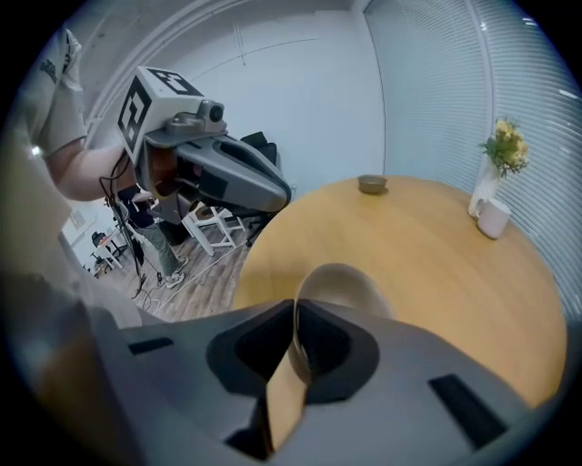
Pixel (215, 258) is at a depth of 1.47 m.
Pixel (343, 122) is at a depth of 1.20 m.
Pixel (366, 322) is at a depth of 0.06 m.
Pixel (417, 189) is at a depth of 0.45 m.
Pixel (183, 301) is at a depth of 1.04 m.
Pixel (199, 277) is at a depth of 1.27 m.
